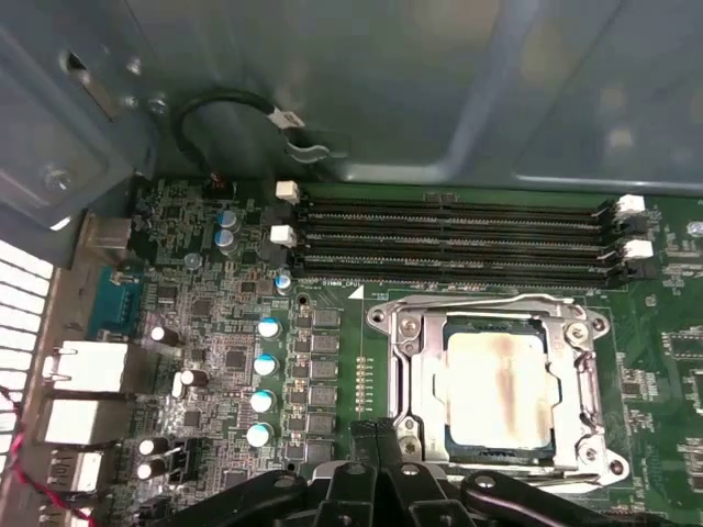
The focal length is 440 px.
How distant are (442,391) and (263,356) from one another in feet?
0.234

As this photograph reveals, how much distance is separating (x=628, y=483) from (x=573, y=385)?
4.2 centimetres

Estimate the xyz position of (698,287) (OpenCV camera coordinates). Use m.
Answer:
(0.154, 0.008, 0.190)

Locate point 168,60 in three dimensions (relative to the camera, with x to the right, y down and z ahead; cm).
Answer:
(-5.7, -6.5, 13.6)

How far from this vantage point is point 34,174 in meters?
0.122

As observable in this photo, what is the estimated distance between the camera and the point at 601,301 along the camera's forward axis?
0.618ft

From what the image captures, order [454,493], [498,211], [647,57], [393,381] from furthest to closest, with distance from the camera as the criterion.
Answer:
[498,211] > [393,381] > [647,57] > [454,493]

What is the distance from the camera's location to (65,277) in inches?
6.15

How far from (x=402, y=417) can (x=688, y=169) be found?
161mm

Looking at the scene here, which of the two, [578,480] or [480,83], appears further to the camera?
[578,480]

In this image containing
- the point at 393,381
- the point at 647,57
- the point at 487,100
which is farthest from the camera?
the point at 393,381

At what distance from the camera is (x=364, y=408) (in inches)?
6.82

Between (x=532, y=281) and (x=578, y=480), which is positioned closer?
(x=578, y=480)

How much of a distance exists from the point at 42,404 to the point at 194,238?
8.5 centimetres

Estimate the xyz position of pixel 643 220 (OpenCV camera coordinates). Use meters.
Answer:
(0.123, -0.020, 0.181)

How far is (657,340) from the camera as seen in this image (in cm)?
18.3

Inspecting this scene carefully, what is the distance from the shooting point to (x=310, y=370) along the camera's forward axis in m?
0.173

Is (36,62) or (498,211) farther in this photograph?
(498,211)

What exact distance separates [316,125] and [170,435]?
0.441ft

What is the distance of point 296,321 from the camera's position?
18.3 centimetres

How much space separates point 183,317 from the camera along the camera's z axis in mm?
184

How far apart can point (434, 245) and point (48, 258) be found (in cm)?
14.8

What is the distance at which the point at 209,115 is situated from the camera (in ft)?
0.521
